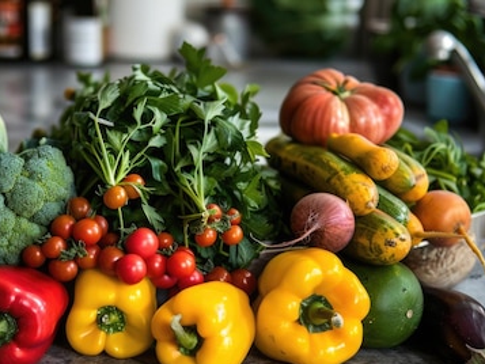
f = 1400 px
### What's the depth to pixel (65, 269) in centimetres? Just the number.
113.1

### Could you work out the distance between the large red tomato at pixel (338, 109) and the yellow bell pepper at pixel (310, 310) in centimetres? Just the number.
21.0

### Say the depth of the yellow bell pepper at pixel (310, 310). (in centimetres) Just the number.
112.0

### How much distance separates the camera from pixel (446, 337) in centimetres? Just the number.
114.0

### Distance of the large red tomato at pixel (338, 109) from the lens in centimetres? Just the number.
123.3

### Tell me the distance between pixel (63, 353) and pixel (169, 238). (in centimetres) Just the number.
13.2

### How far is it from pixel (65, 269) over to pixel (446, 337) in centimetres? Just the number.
31.6

